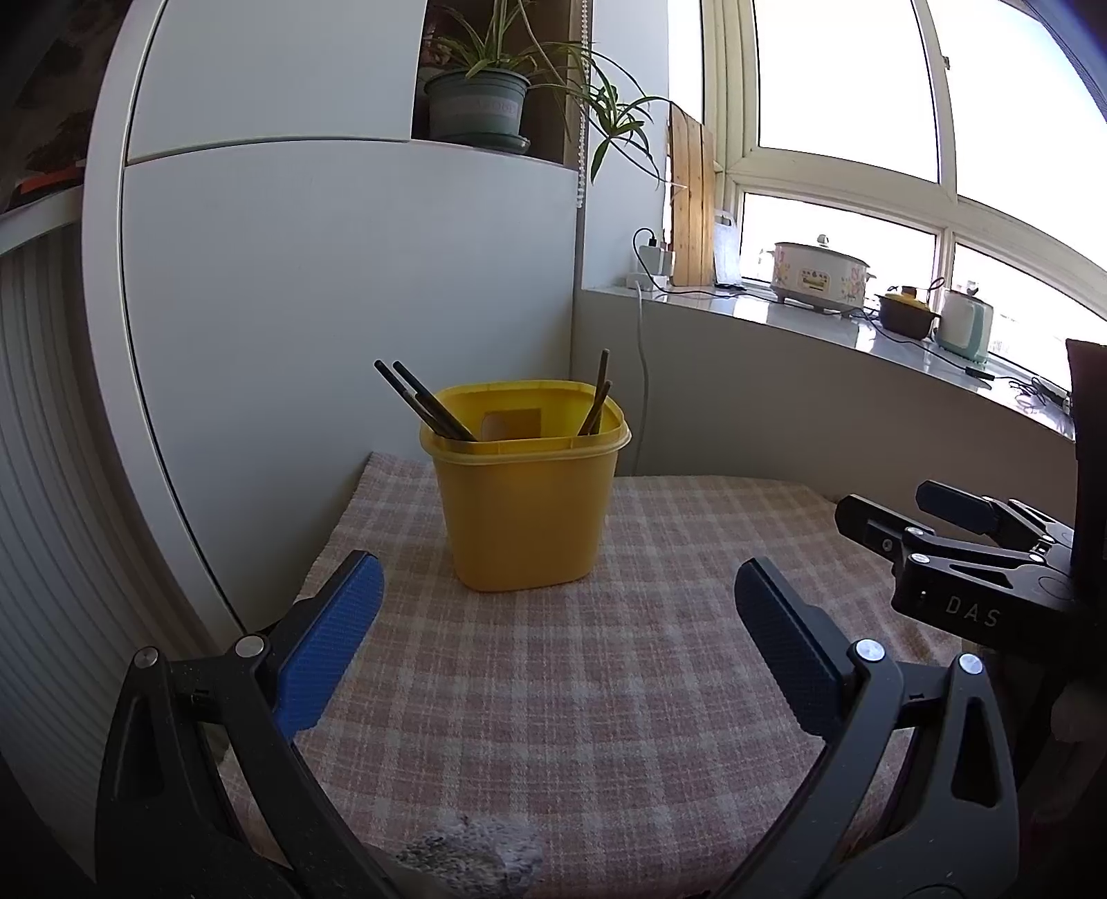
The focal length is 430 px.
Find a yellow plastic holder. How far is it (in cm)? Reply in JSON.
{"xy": [527, 492], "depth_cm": 27.8}
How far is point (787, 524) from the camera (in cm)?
41.6
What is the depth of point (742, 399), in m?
0.555
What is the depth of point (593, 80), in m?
0.508
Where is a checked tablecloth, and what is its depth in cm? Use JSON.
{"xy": [587, 678], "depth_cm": 25.6}
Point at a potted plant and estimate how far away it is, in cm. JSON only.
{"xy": [484, 104], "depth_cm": 42.4}
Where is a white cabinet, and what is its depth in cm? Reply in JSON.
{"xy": [346, 276], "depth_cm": 37.5}
